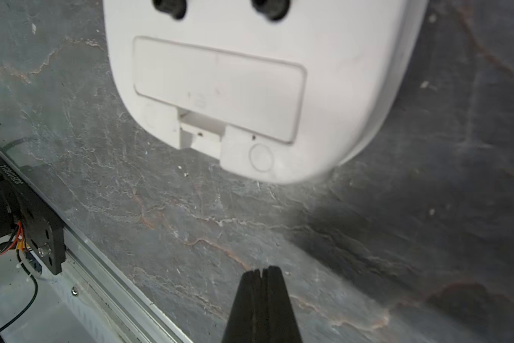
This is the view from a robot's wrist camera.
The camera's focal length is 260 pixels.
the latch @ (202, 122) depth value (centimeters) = 7.7
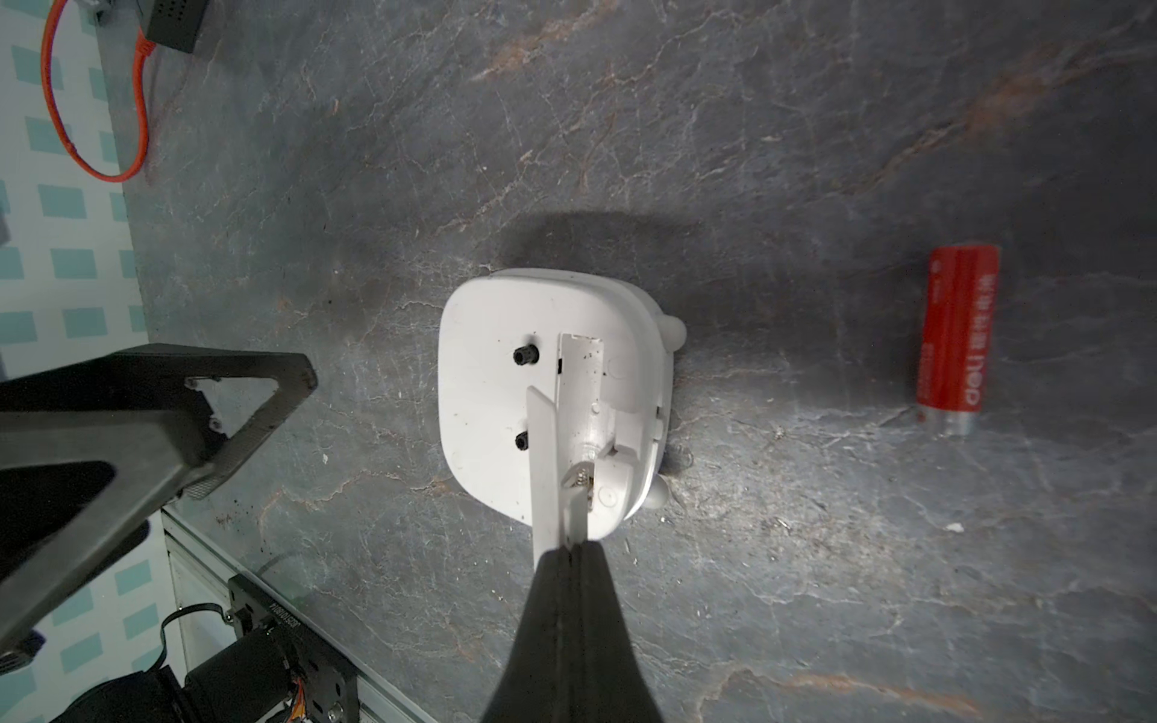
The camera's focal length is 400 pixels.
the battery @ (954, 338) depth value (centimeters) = 10.8
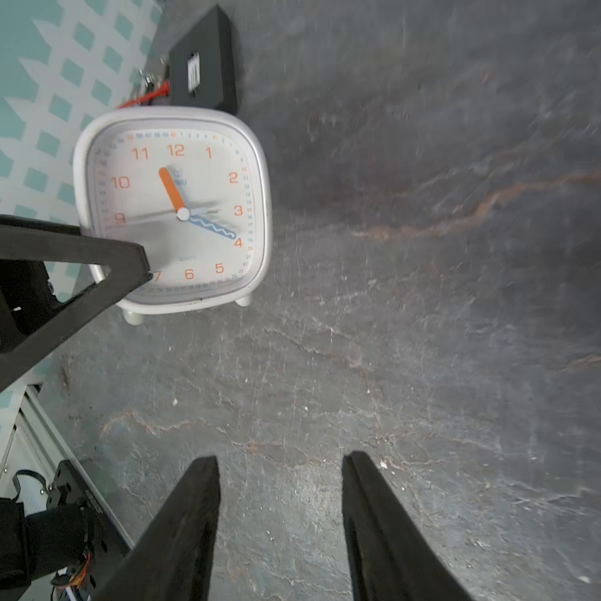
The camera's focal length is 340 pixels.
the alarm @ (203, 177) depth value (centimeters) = 18.5
